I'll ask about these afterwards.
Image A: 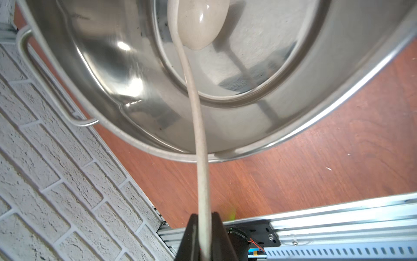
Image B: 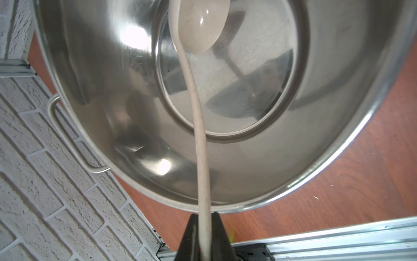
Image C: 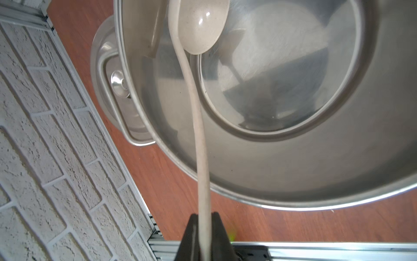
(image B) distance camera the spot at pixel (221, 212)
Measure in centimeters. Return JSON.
{"estimate_cm": 13.0}
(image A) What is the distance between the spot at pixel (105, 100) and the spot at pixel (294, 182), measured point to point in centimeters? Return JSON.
{"estimate_cm": 32.7}
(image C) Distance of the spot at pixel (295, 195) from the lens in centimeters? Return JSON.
{"estimate_cm": 13.4}
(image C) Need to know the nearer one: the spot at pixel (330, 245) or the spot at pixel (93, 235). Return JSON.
{"estimate": "spot at pixel (330, 245)"}
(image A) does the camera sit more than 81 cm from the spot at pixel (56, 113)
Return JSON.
{"estimate": false}
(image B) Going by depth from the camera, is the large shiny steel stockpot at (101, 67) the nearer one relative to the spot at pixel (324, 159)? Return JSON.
{"estimate": false}
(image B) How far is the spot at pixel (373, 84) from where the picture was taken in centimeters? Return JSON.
{"estimate_cm": 7.2}
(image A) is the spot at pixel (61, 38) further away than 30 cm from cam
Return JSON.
{"estimate": false}
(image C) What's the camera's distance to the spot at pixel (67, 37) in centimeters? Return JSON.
{"estimate_cm": 37.9}
